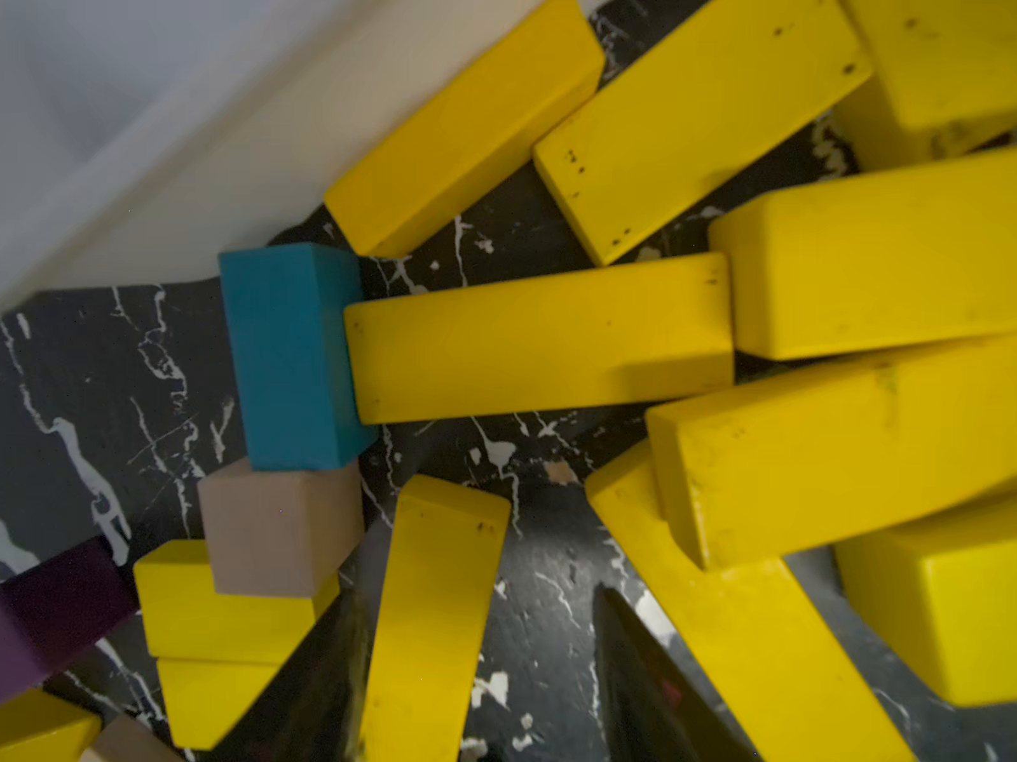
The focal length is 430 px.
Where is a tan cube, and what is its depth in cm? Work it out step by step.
Location: (278, 529)
Edge pixels: (278, 598), (282, 472)
Span in the image = sqrt((282 - 278)^2 + (598 - 472)^2) = 126 px
Actual span: about 3.0 cm
Depth = focal length * actual span / span in the image = 430 * 3.0 / 126 = 10.2 cm
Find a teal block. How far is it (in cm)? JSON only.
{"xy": [293, 355], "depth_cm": 9.9}
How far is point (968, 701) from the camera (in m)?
0.081
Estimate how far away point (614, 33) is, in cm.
9.9
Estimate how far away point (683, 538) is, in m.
0.092
